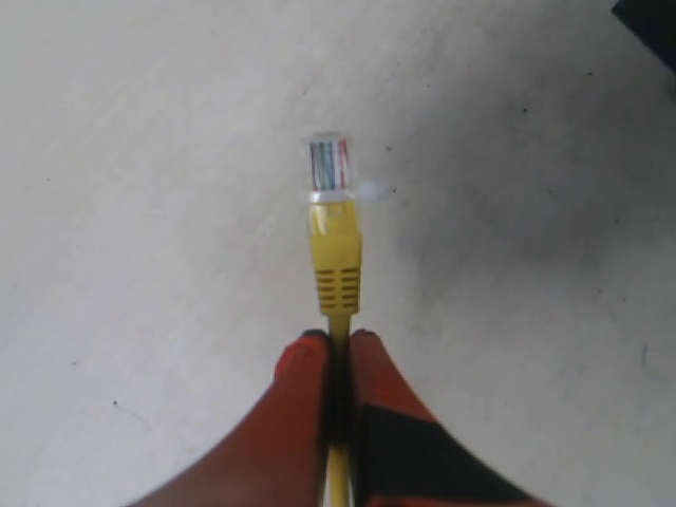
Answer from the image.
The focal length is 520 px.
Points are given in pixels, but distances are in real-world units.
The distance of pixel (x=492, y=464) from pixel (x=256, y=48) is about 16.0 centimetres.
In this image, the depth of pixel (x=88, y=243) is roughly 17.4 centimetres.
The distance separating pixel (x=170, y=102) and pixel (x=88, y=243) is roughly 5.4 centimetres.
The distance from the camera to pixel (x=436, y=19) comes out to 17.8 centimetres.
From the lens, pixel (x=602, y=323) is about 17.5 centimetres away.
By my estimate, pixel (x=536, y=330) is 17.5 centimetres from the camera.
